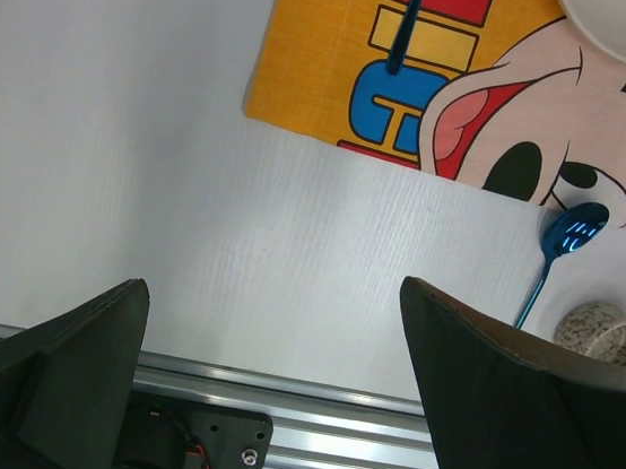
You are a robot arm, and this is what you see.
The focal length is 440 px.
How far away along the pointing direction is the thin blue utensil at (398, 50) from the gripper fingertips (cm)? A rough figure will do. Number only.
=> 21
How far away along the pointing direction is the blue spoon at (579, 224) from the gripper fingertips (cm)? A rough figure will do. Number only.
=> 14
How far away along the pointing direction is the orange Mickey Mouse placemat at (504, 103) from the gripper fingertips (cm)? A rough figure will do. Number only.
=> 19
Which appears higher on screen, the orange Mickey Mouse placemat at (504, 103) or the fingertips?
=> the orange Mickey Mouse placemat at (504, 103)
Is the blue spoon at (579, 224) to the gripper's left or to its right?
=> right
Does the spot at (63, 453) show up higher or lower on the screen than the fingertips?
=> lower
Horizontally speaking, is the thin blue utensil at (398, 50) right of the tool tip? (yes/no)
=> yes
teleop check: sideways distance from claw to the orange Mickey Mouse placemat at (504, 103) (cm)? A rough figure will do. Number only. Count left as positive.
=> -17
